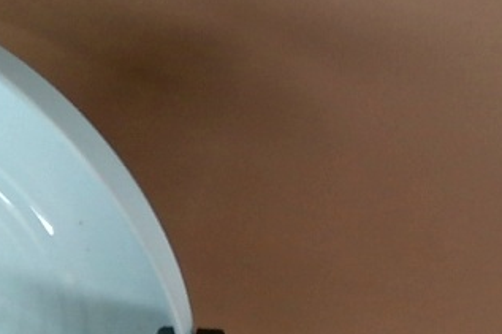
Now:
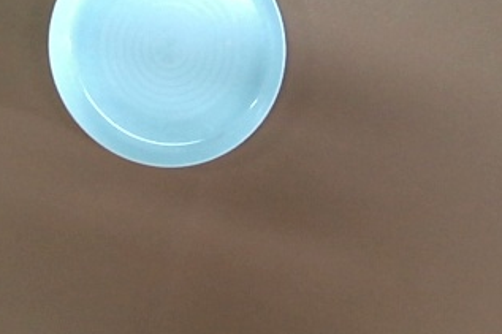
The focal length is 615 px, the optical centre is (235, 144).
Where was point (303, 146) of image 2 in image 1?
[334, 92]
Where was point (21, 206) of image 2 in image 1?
hidden
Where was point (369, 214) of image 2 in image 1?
[396, 167]
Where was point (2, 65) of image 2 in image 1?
out of view
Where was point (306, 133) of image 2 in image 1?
[339, 78]
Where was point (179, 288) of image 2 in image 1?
[192, 230]
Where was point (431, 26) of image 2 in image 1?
out of view
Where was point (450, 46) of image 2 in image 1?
out of view
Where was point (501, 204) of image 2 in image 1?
out of view
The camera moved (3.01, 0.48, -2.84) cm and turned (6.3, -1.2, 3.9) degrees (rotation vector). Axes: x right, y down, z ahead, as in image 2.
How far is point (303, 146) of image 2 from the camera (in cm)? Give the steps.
In image 1: (334, 92)
Lens distortion: small
Without the rotation = (334, 92) rotated by (-6.3, 1.2, -3.9) degrees = (345, 153)
Parallax in x = 345 − 303 = 42 px
Pixels from centre = 345 − 235 = 110 px
Depth = (focal length × move right − pixels from centre × move ahead) ÷ parallax = (615 × 3.01 − 110 × (-2.84)) ÷ 42 = (1851.15 − (-312.4)) ÷ 42 = 2163.55 ÷ 42 = 51.5 cm
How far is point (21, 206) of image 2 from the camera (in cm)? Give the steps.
In image 1: hidden, so can't triangulate
Depth by eye ≈ 53.0 cm
